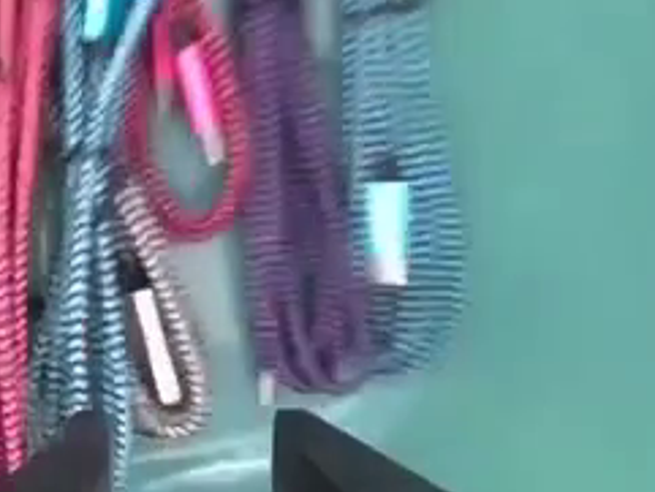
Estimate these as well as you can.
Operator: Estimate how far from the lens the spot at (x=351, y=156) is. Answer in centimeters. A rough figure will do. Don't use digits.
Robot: twenty centimetres
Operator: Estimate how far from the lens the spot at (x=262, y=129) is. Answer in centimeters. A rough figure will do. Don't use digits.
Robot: nineteen centimetres
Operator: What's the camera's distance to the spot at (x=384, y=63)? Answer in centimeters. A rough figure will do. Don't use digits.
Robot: twenty centimetres
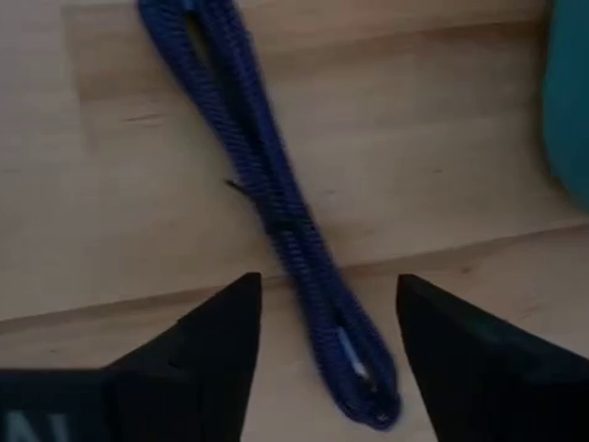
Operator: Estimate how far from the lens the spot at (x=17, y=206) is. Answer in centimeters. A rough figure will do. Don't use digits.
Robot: twelve centimetres
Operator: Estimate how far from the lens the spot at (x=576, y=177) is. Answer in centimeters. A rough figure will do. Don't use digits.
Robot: thirteen centimetres
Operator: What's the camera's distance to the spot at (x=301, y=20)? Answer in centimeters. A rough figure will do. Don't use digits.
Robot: thirteen centimetres
